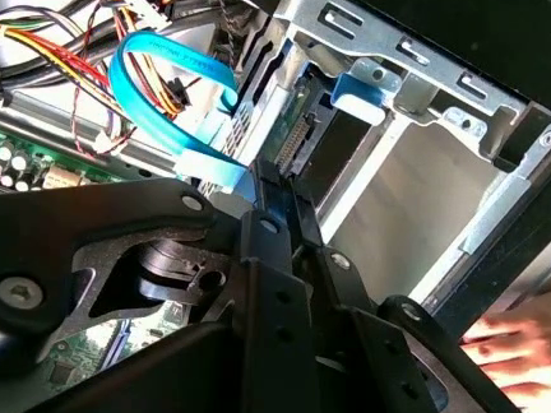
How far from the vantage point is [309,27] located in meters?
0.139

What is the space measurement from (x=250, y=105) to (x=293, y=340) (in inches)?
5.43

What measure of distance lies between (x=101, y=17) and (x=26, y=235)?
18.4cm

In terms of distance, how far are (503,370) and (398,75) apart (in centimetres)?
33.3

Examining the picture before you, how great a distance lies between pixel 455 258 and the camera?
0.610ft

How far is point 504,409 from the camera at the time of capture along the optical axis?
0.330ft

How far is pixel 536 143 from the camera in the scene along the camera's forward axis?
0.167 m

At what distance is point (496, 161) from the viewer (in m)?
0.165

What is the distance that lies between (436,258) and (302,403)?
14.3 cm

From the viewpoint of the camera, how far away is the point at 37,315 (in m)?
0.067

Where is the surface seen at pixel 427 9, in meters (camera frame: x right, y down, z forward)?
(0.039, -0.051, 0.136)

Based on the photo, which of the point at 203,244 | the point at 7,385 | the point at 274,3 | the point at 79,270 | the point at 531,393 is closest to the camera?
the point at 7,385

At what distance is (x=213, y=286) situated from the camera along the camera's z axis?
0.381 feet

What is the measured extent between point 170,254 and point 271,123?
0.080 meters

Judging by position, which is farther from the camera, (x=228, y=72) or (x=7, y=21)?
(x=7, y=21)

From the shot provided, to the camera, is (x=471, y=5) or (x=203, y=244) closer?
(x=203, y=244)

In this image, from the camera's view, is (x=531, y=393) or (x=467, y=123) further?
(x=531, y=393)

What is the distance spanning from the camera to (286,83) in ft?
0.571

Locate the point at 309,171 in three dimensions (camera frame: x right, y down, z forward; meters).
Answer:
(0.012, -0.012, 0.178)

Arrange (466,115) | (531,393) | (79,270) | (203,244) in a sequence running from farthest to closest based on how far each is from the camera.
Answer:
1. (531,393)
2. (466,115)
3. (203,244)
4. (79,270)

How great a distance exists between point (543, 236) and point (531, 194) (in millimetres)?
17

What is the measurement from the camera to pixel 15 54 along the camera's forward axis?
28.5 centimetres

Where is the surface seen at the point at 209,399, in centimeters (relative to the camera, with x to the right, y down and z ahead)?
(-1.0, 2.9, 7.3)
